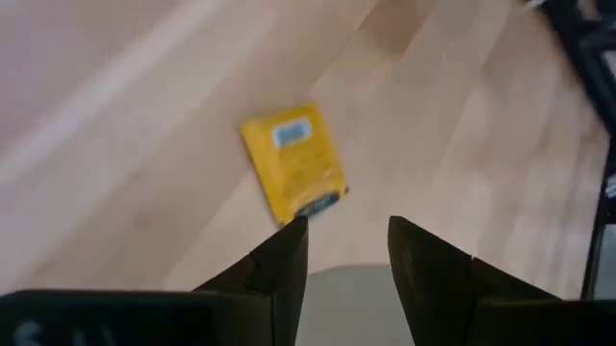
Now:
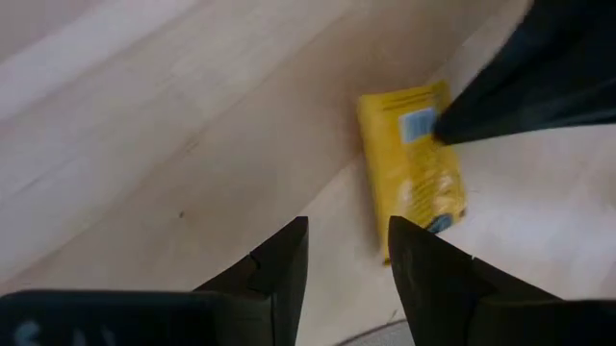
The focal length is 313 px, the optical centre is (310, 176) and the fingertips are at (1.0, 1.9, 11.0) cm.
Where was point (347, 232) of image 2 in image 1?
[259, 215]
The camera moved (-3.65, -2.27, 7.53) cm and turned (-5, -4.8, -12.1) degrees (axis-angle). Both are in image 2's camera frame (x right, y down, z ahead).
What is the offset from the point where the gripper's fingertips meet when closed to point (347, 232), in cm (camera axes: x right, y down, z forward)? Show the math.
Same point in image 1: (259, 215)
Lens distortion: small
With the camera's turn undone = (259, 215) rotated by (5, 4.8, 12.1) degrees = (282, 179)
Parallax in x = 282 − 347 = -65 px
Pixels from centre = 282 − 310 = -28 px
Depth = (focal length × move right − pixels from centre × move ahead) / parallax = (313 × (-3.65) − (-28) × 7.53) / (-65) = (-1142.45 − (-210.84)) / (-65) = -931.61 / (-65) = 14.3 cm
Right of the camera = (x − centre x) × depth / focal length = (347 − 310) × 14.3 / 313 = 1.7 cm
Down from the camera = (y − centre y) × depth / focal length = (232 − 176) × 14.3 / 313 = 2.6 cm
From the fingertips = (right, down, depth) − fingertips = (1.7, 2.6, 14.3) − (1.0, 1.9, 11.0) = (0.7, 0.7, 3.3) cm
Would the fingertips close on that exact spot? no
